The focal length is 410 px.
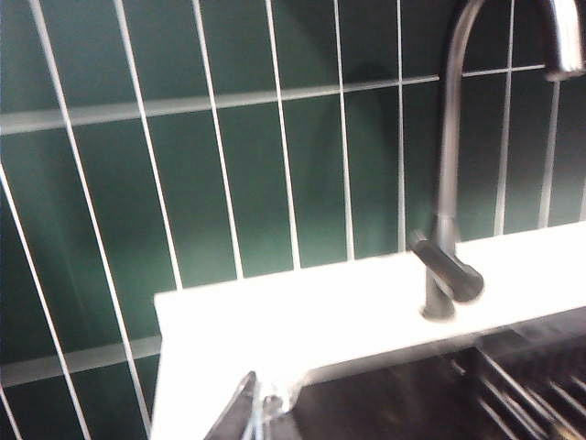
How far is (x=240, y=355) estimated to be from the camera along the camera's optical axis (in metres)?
0.49

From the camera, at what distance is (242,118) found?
484 mm

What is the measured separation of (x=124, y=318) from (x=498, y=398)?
44.8cm

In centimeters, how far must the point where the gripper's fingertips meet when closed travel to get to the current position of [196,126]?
42.2

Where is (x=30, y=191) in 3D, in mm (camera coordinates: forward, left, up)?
(456, 295, 33)

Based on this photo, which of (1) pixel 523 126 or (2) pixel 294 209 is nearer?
(2) pixel 294 209

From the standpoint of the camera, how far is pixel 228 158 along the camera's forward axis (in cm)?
49.4

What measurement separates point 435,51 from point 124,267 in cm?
46.2

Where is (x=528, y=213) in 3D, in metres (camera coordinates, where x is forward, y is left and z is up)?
(0.621, -0.339, 0.012)

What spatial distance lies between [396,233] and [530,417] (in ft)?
0.86

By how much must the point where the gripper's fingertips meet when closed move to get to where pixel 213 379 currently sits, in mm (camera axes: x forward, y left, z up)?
(359, 86, -135)

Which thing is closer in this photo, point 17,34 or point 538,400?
point 17,34

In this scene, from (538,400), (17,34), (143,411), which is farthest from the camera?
(143,411)

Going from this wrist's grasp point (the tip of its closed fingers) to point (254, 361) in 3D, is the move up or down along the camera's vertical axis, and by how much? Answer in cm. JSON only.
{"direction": "down", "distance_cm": 12.4}

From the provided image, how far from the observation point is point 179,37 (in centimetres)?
44.5

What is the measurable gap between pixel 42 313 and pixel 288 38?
0.43 m

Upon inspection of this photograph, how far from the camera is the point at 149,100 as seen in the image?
0.46 m

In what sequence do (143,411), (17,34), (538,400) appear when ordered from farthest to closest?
(143,411) → (538,400) → (17,34)

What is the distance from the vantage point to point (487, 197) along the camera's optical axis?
597 mm

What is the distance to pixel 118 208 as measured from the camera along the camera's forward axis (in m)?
0.48

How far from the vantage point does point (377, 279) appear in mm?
583

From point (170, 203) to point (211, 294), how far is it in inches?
5.09

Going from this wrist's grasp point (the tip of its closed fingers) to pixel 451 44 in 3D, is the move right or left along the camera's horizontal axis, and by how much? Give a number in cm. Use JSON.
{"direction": "right", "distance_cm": 16.3}

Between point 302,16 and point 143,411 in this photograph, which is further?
point 143,411

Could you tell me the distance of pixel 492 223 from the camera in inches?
24.12

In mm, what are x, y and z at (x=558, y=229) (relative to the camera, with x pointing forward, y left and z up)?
(638, -393, -13)
